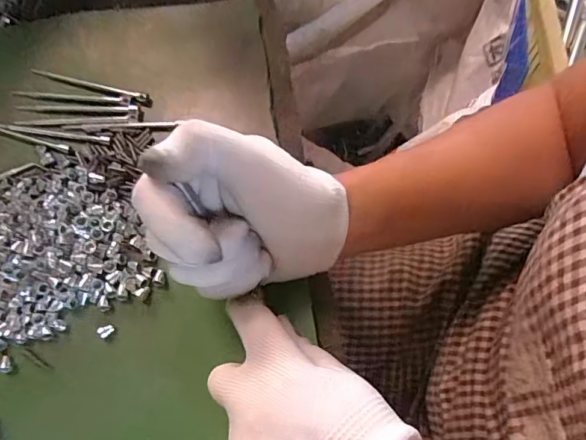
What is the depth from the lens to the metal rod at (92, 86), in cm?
32.0
